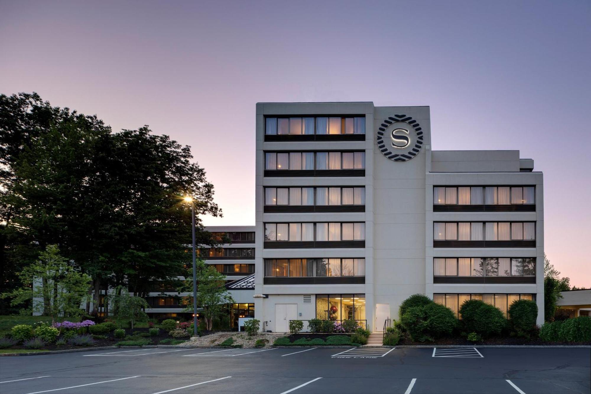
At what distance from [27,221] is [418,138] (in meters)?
33.0

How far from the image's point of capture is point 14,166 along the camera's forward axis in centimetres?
4688

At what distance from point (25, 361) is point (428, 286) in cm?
2860

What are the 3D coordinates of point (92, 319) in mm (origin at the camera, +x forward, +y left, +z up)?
(40656, 16285, -9811)

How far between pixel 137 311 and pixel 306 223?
15.7 meters

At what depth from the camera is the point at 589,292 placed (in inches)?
1793

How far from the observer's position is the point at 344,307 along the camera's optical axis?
40.6m

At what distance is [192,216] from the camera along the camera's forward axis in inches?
1436

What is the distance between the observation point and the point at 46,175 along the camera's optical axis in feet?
140

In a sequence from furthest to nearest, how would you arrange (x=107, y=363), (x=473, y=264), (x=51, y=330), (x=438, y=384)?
(x=473, y=264) → (x=51, y=330) → (x=107, y=363) → (x=438, y=384)

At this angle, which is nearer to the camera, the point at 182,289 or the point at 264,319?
the point at 264,319

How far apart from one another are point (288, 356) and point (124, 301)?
20.7 metres

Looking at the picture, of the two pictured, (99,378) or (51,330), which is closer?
(99,378)

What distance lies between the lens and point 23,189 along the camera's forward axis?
1667 inches

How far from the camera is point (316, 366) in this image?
68.3ft

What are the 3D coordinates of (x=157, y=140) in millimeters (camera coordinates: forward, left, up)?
(48375, 13243, 5371)

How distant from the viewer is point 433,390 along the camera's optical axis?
1398 centimetres

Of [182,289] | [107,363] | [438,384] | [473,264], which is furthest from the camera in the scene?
[182,289]

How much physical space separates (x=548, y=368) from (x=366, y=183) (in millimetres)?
23397

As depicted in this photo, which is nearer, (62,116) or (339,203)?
(339,203)

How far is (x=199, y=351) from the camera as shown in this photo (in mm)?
29953

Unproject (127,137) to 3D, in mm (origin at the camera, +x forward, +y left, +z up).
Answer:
(45688, 15177, 5339)

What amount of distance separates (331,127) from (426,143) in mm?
7970
